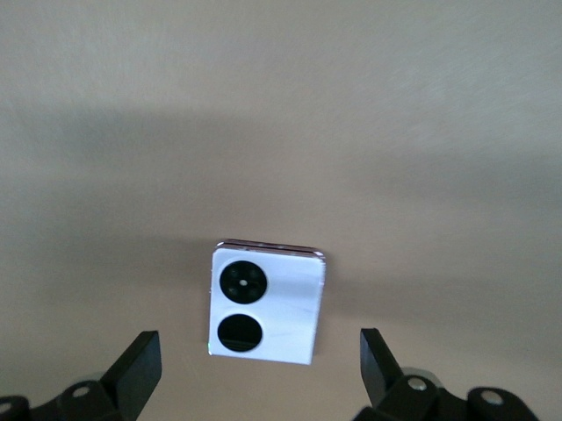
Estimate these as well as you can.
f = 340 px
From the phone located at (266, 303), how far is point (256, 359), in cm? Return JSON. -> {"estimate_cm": 6.3}
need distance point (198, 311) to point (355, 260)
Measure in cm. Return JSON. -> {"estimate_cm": 11.8}
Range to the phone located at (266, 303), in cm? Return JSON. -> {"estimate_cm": 22.3}
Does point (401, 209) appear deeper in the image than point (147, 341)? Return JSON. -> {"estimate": true}
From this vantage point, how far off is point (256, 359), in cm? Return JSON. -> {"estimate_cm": 25.7}
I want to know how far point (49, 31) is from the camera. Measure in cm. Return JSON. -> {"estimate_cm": 19.8}
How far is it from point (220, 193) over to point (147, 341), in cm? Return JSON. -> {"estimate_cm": 10.7}
